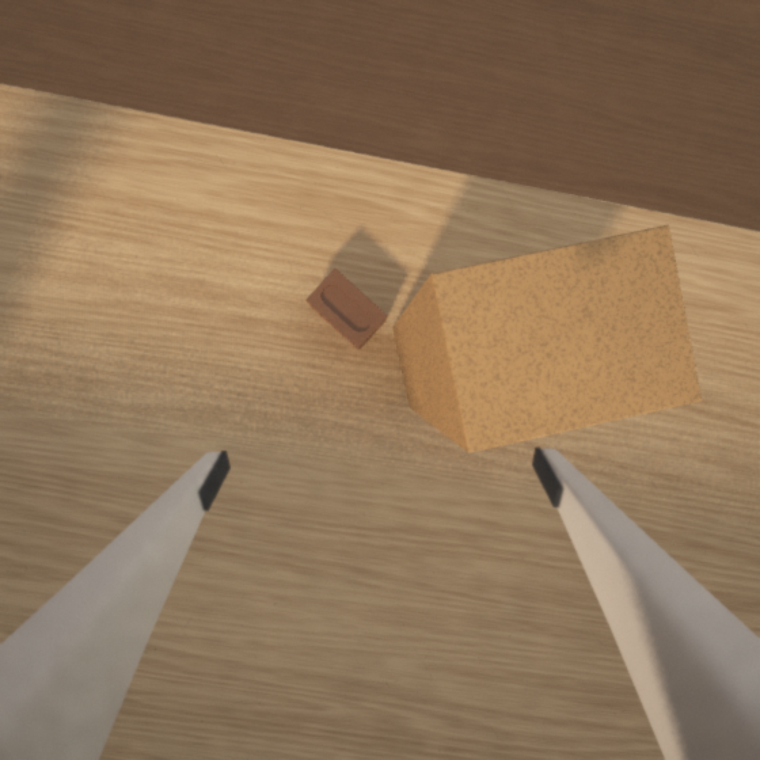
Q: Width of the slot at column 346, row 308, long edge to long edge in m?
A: 0.020
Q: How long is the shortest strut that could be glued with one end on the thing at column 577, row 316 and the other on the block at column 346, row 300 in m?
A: 0.009
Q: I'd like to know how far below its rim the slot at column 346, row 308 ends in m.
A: 0.004
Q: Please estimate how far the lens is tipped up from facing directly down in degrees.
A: 3
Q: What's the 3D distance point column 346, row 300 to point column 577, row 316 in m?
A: 0.226
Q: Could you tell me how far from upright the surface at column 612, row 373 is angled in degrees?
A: 90
